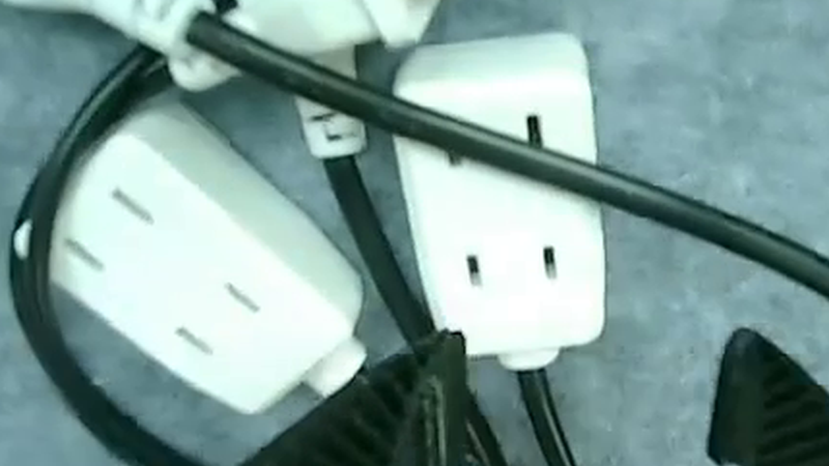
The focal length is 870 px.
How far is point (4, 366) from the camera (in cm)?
16.9
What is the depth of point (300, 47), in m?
0.127
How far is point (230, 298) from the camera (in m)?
0.141
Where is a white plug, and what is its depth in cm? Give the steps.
Location: (180, 246)
Opposite edges: (151, 354), (279, 192)
Size in the image = sqrt((279 - 151)**2 + (354 - 192)**2) = 206 px
True size ~ 3.4 cm
Depth = focal length * true size / size in the image = 870 * 3.4 / 206 = 14.4 cm
